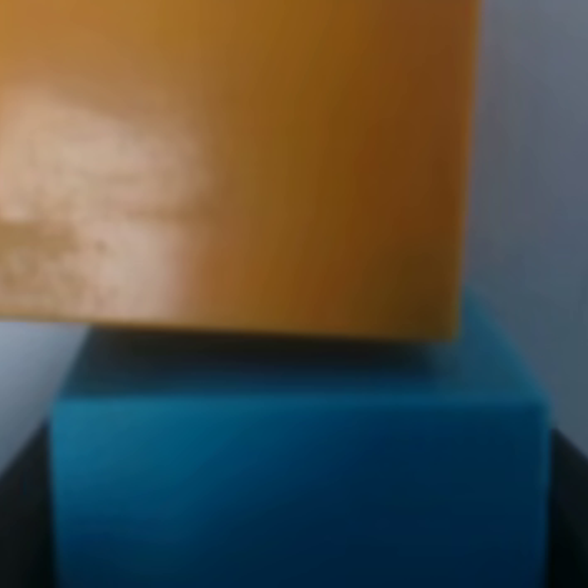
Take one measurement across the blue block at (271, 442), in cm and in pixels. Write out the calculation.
Actual size ≈ 4.6 cm
Endpoints: (50, 442), (550, 442)
Size in the image = 550 - 50 = 500 px
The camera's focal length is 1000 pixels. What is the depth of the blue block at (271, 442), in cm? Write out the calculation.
Distance = focal length * actual size / size in the image = 1000 * 4.6 / 500 = 9.2 cm
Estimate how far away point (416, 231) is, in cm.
8.9
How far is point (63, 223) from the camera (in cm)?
9.1
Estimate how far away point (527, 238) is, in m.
0.12
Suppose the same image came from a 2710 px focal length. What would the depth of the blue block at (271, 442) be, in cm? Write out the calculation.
Distance = focal length * actual size / size in the image = 2710 * 4.6 / 500 = 24.9 cm
